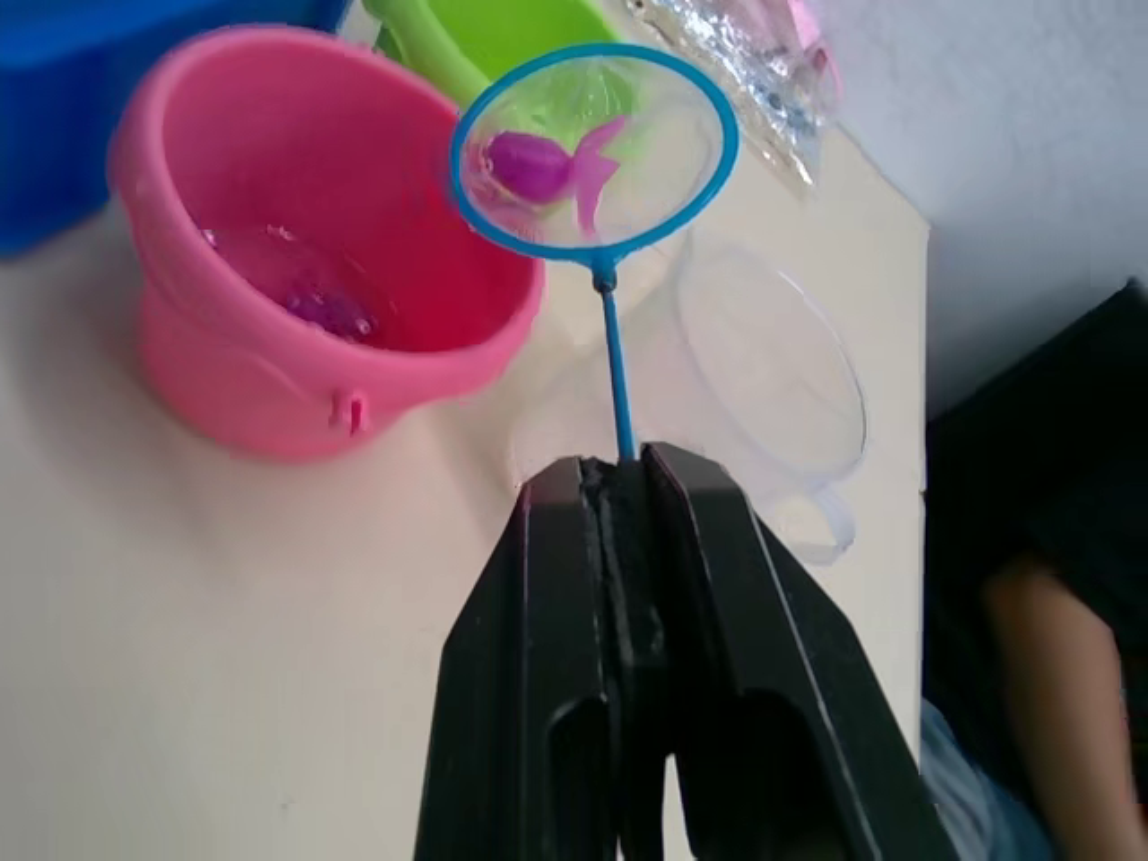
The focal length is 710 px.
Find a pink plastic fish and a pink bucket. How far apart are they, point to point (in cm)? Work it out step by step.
Pink plastic fish: at (531, 165), depth ≈ 18.4 cm
Pink bucket: at (269, 133), depth ≈ 20.3 cm
Offset across the image ≈ 7.9 cm
Depth offset = 20.3 − 18.4 = 1.9 cm
Distance = √(offset across the image² + depth offset²) = √(7.9² + 1.9²) = 8.1 cm
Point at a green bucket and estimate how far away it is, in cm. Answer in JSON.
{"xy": [424, 27], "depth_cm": 24.1}
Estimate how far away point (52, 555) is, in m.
0.17
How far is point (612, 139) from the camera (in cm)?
18.5
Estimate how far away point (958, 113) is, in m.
0.69
